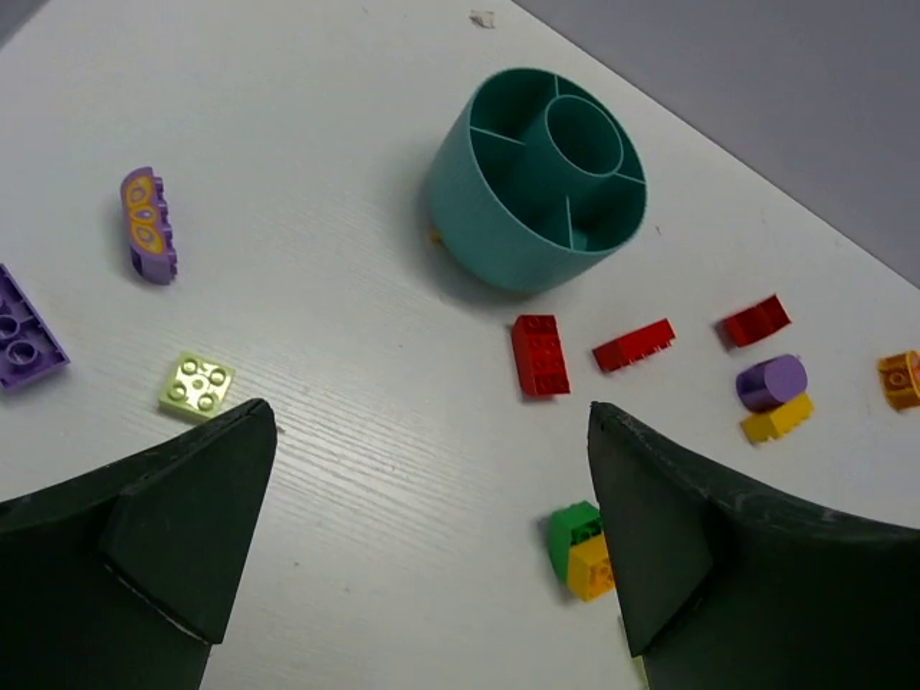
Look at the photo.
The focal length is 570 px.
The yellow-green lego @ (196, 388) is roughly 3 cm across.
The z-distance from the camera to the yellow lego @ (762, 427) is 50 cm.
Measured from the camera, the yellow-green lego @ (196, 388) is 32 cm away.
